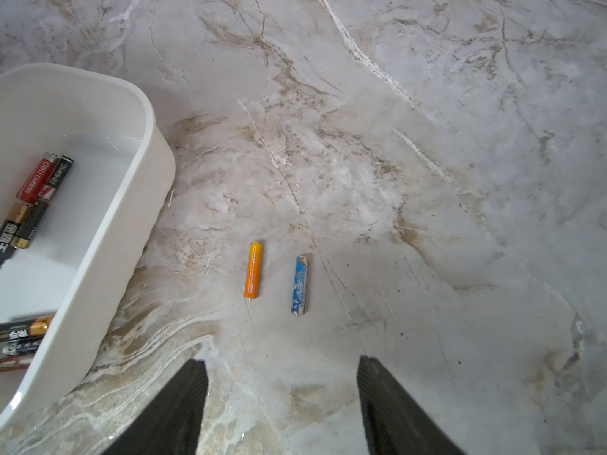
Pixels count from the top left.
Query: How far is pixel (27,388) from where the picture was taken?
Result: I'd estimate 12.9 centimeters.
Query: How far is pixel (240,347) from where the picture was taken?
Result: I'd estimate 19.7 centimeters.
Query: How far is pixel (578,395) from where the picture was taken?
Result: I'd estimate 19.4 centimeters.
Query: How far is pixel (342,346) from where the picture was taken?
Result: I'd estimate 19.9 centimeters.
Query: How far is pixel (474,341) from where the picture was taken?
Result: I'd estimate 20.3 centimeters.
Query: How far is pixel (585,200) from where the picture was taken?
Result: I'd estimate 23.5 centimeters.
